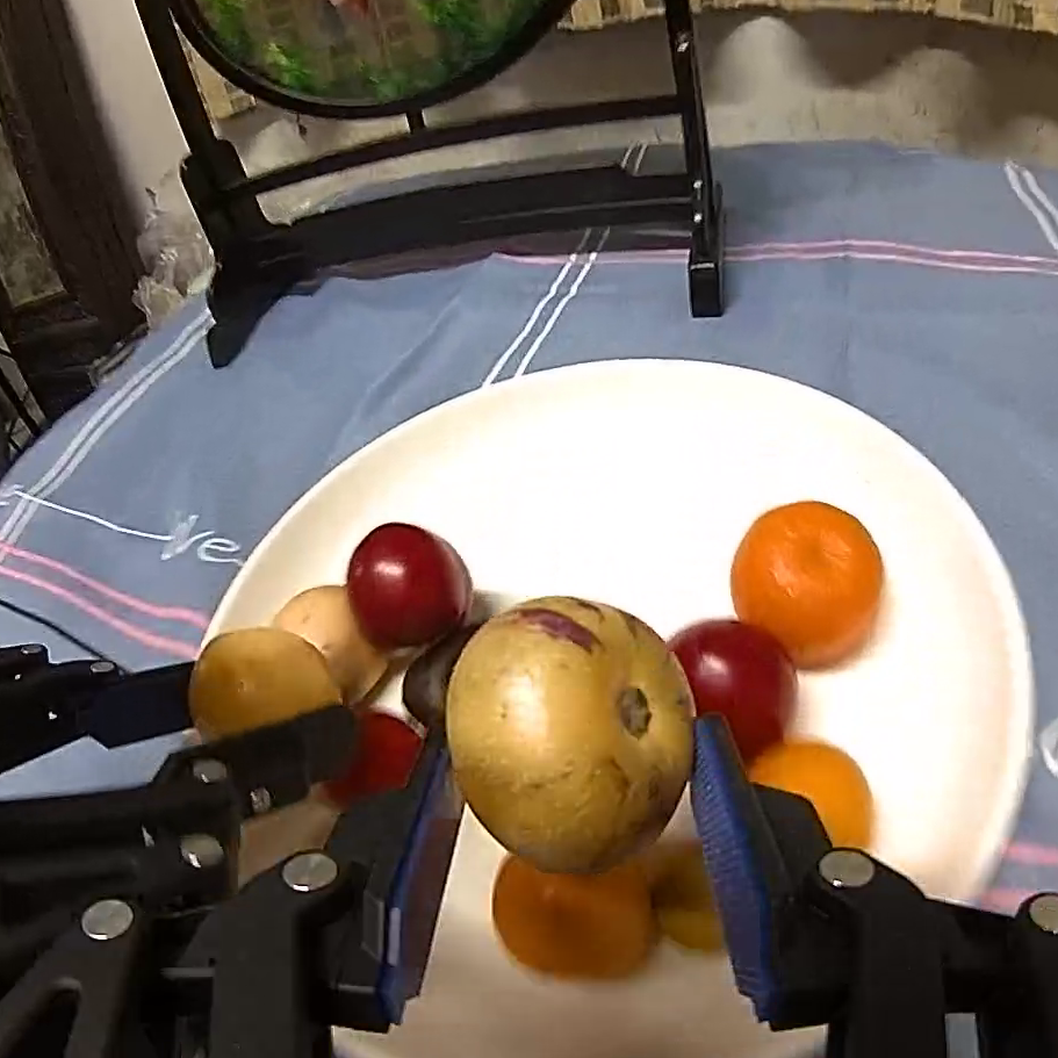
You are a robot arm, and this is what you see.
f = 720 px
**Question:** If someone dragged the smaller orange at (x=807, y=769) to the pale round fruit at (x=568, y=711), would that drag bring the object closer to the camera or farther from it?
**Answer:** Closer

**Question:** Is the 62 millimetres opening of the gripper too small for the pale round fruit at (x=568, y=711)?
**Answer:** No

**Question:** Which side of the image would the pale round fruit at (x=568, y=711) move toward on its way to the smaller orange at (x=807, y=769), the left or the right?
**Answer:** Right

**Question:** Pretend the robot grabs the white plate at (x=620, y=486) and brings it to the smaller orange at (x=807, y=769). Does the gripper carry it left or right in the frame?
**Answer:** Right

**Question:** Getting the white plate at (x=620, y=486) to the red tomato at (x=388, y=748) means moving it which way on screen, right or left?
**Answer:** Left

